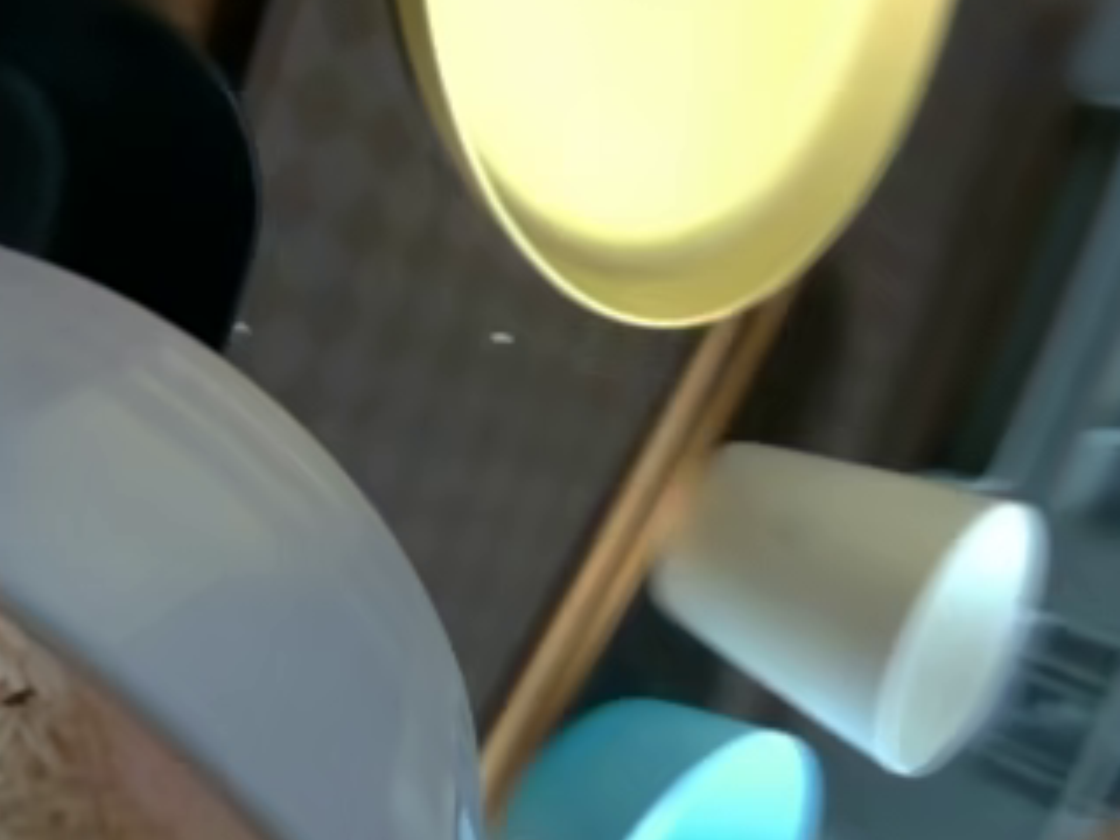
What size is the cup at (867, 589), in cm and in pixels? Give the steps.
Physical size ≈ 9.9 cm
Edge pixels: (696, 497), (1010, 666)
Size in pixels = sqrt((1010 - 696)^2 + (666 - 497)^2) = 357 px
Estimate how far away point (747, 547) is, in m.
0.306
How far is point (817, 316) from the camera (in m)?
0.350
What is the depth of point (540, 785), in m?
0.316
